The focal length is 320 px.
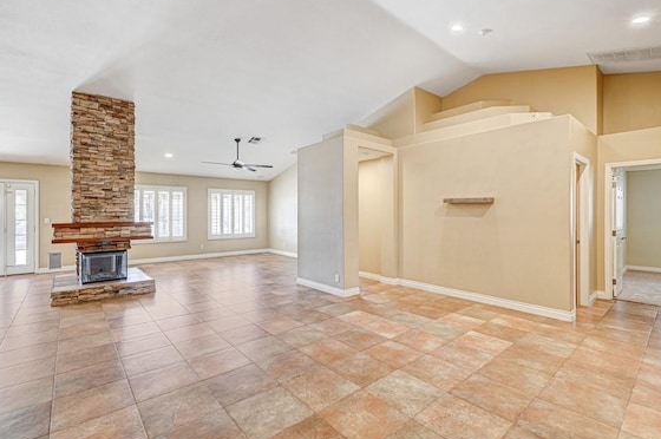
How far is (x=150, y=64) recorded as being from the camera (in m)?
4.67

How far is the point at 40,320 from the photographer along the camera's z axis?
175 inches

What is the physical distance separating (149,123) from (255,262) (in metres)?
4.71

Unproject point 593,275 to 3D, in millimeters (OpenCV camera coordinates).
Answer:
(4353, 922, 5355)

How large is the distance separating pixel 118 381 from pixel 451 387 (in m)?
2.82

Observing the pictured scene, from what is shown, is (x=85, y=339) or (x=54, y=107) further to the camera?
(x=54, y=107)

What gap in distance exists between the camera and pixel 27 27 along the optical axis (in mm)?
3606

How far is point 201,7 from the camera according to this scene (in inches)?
147

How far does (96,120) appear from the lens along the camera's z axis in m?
5.51

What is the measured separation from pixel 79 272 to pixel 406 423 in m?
6.25

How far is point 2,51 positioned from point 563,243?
295 inches

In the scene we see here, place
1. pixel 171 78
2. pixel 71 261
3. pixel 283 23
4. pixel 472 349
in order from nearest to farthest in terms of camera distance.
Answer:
pixel 472 349 < pixel 283 23 < pixel 171 78 < pixel 71 261

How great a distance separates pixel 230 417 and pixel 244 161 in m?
8.09

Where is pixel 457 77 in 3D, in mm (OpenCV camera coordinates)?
(2444, -2744, 6155)

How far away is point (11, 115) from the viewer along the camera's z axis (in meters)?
5.47

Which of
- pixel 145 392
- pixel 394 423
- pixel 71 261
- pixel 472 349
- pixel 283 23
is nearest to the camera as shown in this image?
pixel 394 423

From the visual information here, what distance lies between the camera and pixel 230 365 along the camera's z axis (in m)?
3.07

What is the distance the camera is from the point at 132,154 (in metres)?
5.95

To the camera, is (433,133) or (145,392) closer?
(145,392)

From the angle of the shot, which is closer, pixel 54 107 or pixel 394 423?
pixel 394 423

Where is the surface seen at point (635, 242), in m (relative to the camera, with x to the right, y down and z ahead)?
(7.33, 0.54, 7.75)

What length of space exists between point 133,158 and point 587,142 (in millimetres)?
7649

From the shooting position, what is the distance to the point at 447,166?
555cm
